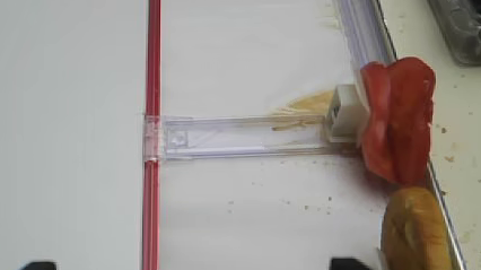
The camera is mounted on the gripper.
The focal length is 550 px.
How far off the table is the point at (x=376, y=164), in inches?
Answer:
1
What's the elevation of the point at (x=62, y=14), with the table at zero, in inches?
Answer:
0
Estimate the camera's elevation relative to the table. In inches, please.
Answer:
13
